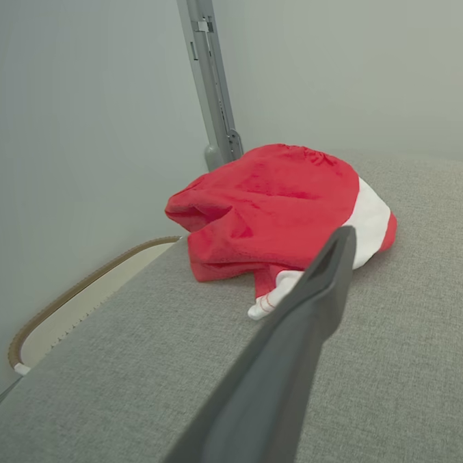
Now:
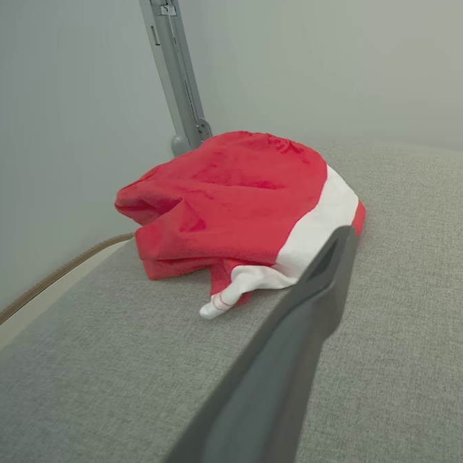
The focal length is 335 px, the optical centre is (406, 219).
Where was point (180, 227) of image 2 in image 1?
[231, 233]
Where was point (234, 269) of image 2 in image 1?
[279, 273]
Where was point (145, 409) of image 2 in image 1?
[198, 402]
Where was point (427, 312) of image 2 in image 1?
[458, 320]
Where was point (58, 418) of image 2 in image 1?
[117, 408]
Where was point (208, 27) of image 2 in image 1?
[242, 43]
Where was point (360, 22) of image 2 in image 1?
[386, 39]
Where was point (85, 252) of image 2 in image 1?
[121, 254]
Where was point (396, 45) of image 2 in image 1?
[421, 61]
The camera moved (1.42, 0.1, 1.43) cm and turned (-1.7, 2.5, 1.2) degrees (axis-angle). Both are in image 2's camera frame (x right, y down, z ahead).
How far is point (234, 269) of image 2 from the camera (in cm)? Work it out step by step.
Same point in image 1: (279, 273)
Lens distortion: small
Corrected for the turn = (279, 273) rotated by (1.7, -2.5, -1.2) degrees = (264, 267)
Disparity in x = 264 − 234 = 30 px
Pixels from centre = 264 − 406 = -142 px
Depth = (focal length × move right − pixels from centre × move ahead) ÷ disparity = (335 × 1.42 − (-142) × 1.43) ÷ 30 = (475.7 − (-203.06)) ÷ 30 = 678.76 ÷ 30 = 22.6 cm
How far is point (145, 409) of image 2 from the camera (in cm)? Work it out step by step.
Same point in image 1: (198, 402)
Lens distortion: too large to triangulate
Estimated depth ≈ 17.4 cm
